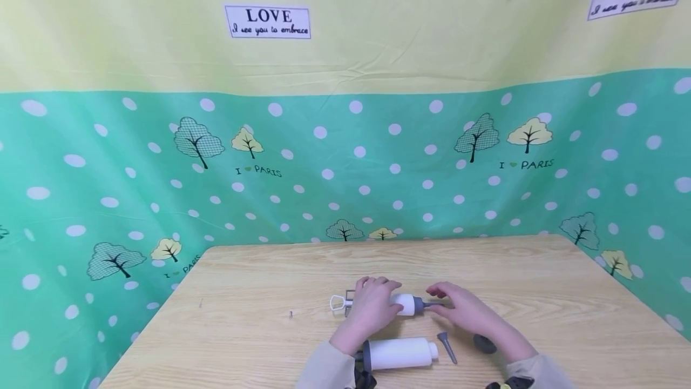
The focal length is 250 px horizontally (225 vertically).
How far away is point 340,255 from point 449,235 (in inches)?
11.92

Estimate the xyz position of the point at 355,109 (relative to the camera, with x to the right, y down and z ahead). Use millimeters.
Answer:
(12, -189, 505)

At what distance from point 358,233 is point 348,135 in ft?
0.99

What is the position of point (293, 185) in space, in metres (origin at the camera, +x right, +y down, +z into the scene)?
(-0.134, -0.023, 0.596)

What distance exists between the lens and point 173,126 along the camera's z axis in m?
0.52

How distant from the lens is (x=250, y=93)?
0.47 m

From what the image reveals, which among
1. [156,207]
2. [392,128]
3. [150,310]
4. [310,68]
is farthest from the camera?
[150,310]

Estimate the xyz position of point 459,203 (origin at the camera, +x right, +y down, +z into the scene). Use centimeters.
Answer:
(27.5, 2.5, 62.7)

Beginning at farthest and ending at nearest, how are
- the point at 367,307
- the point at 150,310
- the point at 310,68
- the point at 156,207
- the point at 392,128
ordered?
1. the point at 150,310
2. the point at 156,207
3. the point at 392,128
4. the point at 310,68
5. the point at 367,307

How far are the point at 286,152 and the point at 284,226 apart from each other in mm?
255

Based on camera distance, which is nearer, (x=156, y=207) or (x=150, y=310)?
(x=156, y=207)

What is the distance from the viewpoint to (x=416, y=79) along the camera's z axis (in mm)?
468

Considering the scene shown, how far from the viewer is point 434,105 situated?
490mm

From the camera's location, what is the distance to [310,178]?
0.57 meters

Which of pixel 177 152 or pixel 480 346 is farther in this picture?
pixel 177 152

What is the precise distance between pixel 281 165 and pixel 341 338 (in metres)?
0.39

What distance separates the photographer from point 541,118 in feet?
1.69

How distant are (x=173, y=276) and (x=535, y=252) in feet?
3.05

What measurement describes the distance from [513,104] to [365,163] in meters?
0.34

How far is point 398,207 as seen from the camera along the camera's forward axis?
0.62 m

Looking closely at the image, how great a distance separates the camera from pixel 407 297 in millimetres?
488

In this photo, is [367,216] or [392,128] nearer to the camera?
[392,128]

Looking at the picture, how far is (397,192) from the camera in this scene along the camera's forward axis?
608mm
